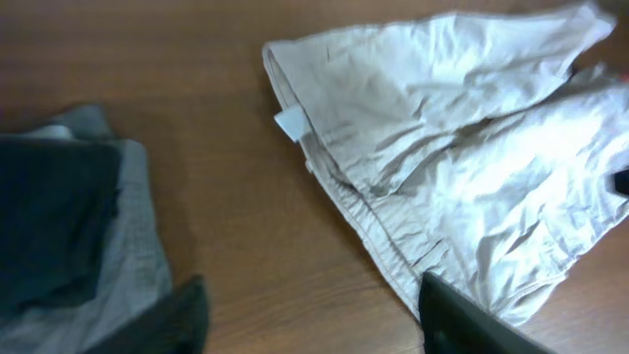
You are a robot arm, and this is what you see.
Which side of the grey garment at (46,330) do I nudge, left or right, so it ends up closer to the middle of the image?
left
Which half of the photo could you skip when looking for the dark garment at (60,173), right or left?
right
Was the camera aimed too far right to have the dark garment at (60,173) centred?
yes
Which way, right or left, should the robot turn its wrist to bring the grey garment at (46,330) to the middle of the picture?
left
